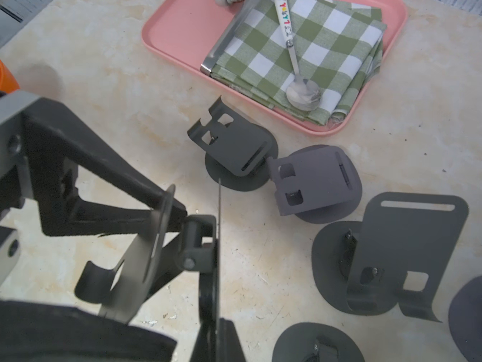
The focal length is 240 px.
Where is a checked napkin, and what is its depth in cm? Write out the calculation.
Location: (337, 29)
Opposite edges: (240, 26), (372, 76)
Apparent size = sqrt((372 - 240)^2 + (76 - 26)^2) = 141 px
Real size ≈ 17.1 cm
Depth = focal length * real size / apparent size = 240 * 17.1 / 141 = 29.1 cm
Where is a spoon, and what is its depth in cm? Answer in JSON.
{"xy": [304, 93], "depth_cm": 27.5}
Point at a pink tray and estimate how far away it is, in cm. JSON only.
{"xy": [182, 30], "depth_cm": 35.1}
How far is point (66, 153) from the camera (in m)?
0.101
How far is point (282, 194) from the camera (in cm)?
24.7
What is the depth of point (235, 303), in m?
0.238
